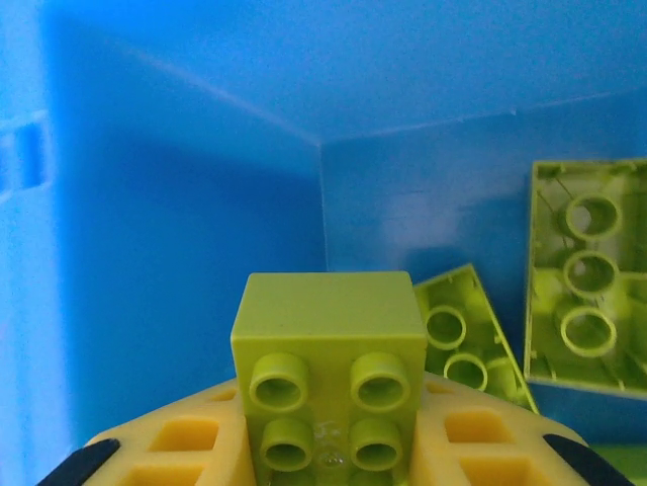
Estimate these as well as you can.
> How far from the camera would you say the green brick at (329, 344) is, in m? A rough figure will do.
0.06 metres.
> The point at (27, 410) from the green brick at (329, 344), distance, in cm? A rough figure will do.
7 centimetres.
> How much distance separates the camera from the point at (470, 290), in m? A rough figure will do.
0.13 metres.
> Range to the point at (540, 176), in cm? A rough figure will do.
12 centimetres.
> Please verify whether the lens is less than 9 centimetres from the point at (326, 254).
No.
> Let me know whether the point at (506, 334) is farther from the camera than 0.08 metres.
Yes.
